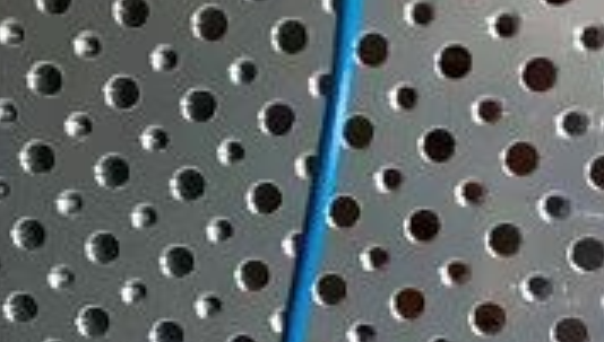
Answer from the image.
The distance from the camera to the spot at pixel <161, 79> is 259 mm.
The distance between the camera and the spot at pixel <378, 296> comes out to 255 mm.
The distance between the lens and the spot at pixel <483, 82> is 248 mm.
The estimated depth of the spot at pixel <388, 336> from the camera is 255 mm.
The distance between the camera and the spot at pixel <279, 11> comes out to 254 mm.
